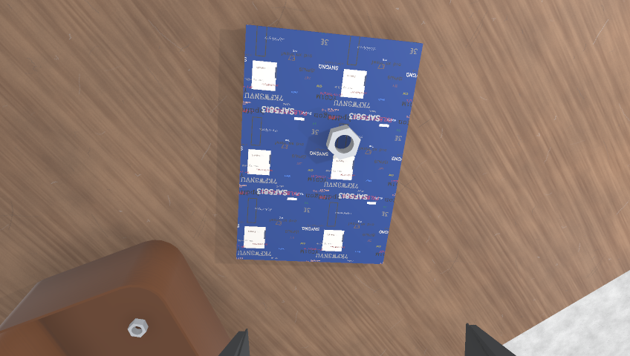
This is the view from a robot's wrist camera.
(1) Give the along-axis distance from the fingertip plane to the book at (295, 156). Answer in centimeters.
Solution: approx. 24.1 cm
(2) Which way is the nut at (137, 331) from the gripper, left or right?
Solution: left
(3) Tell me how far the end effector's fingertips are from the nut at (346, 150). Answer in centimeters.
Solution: approx. 23.9 cm
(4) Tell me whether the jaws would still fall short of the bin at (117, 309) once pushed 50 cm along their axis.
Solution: no
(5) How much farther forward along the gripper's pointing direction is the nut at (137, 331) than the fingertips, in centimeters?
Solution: approx. 26.0 cm
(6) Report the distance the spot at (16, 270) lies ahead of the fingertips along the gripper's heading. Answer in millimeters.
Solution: approx. 243 mm
